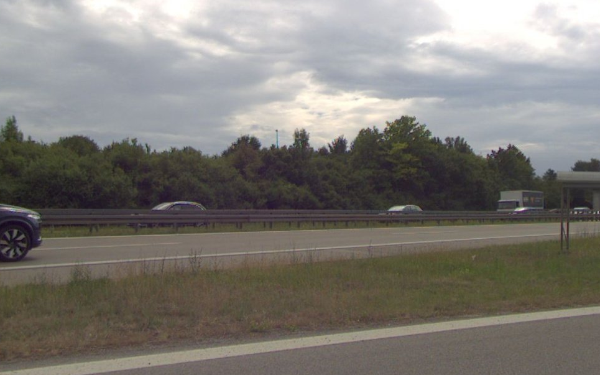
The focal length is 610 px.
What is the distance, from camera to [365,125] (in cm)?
7515

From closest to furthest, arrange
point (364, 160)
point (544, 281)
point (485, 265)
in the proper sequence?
point (544, 281) → point (485, 265) → point (364, 160)

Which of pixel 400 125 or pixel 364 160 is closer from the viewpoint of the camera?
pixel 364 160

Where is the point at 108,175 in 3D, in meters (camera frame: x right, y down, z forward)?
(-14.13, -0.81, 43.97)

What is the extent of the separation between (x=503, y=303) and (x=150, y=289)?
4.72 metres

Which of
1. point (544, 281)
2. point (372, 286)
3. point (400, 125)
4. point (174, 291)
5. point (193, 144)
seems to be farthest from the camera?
point (400, 125)

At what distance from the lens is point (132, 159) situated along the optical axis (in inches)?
2059

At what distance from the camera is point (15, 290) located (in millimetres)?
7728

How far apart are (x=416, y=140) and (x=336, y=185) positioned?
55.6 feet

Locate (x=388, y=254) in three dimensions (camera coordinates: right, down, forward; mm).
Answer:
(1975, 1441, 14089)

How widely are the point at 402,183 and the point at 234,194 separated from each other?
92.3 feet

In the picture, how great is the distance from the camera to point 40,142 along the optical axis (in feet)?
155

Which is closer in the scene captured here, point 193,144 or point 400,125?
point 193,144

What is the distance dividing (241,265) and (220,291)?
2334 millimetres

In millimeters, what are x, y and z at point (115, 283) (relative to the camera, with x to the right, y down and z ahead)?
(-2570, 1279, 8308)

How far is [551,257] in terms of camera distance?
47.1ft

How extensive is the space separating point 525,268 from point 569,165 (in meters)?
7.23

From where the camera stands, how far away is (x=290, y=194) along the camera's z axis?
57.8 meters

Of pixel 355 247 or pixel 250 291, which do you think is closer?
pixel 250 291

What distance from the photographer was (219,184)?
53.0m

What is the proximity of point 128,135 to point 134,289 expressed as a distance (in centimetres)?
5060

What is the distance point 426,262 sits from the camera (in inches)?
533

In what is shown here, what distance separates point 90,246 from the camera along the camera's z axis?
14735mm
